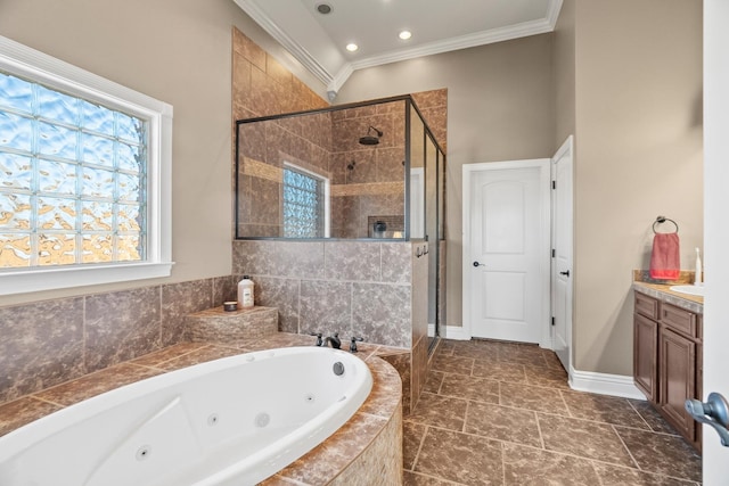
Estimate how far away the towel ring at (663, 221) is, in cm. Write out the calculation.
Opposite edges: (652, 226), (678, 227)
Actual size ≈ 19.8 cm
Apparent size = √((678 - 652)² + (227 - 226)²) = 26 px
Focal length ≈ 330 px
Distance = focal length · actual size / apparent size = 330 · 19.8 / 26 = 251.3 cm
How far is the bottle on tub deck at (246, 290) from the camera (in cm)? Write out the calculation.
Opposite edges: (245, 275), (245, 309)
Actual size ≈ 26.4 cm
Apparent size = 309 - 275 = 34 px
Distance = focal length · actual size / apparent size = 330 · 26.4 / 34 = 256.2 cm
